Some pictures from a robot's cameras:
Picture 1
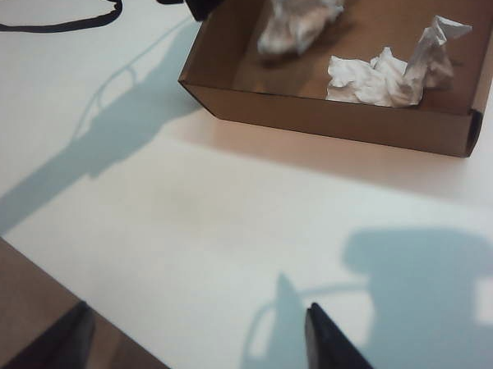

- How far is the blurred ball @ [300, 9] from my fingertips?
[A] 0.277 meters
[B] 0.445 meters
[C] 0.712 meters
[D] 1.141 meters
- A
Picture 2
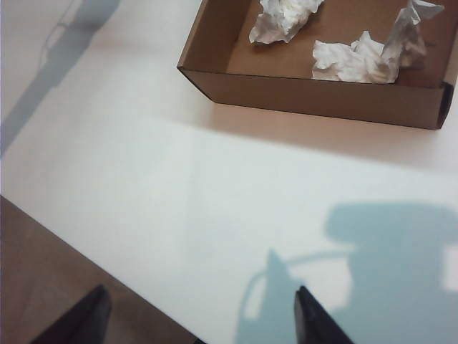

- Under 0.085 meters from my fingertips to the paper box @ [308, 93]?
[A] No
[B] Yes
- A
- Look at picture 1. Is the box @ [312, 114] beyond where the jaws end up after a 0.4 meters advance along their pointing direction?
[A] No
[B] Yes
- A
